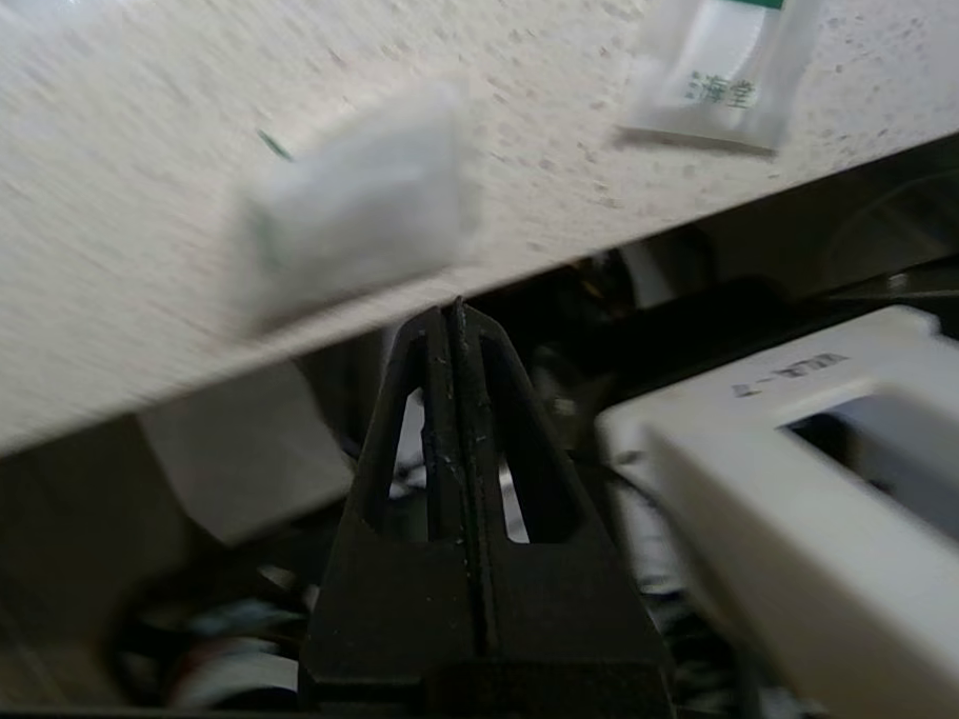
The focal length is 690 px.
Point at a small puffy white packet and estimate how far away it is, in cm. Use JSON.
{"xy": [361, 218], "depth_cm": 24.5}
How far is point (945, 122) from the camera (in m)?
0.263
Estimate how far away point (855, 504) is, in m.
0.280
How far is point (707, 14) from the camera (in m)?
0.234
